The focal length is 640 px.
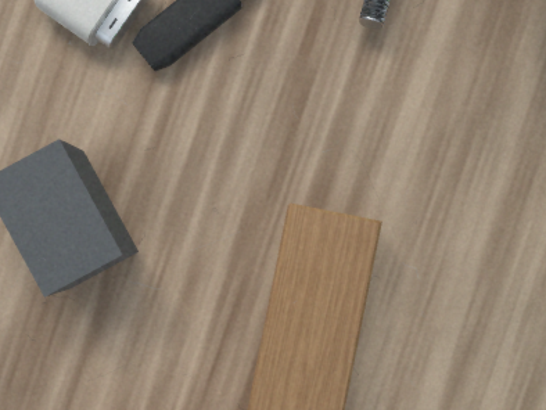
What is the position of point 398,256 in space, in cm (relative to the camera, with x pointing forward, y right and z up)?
(24.8, 4.9, -2.0)

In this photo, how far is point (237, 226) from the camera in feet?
0.808

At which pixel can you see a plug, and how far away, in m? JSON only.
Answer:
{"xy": [196, 14], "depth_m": 0.240}

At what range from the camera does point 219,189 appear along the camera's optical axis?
247 mm

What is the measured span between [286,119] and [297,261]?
0.189 ft

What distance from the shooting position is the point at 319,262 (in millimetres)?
227

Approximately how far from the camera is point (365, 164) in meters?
0.249

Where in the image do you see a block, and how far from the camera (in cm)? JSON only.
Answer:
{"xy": [311, 331], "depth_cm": 22.6}

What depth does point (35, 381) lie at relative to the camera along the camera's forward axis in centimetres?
24.1

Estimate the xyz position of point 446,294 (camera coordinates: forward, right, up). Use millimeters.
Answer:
(248, 68, -35)

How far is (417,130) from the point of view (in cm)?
25.0

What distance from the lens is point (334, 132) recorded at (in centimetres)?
24.9

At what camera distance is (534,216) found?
25.0cm
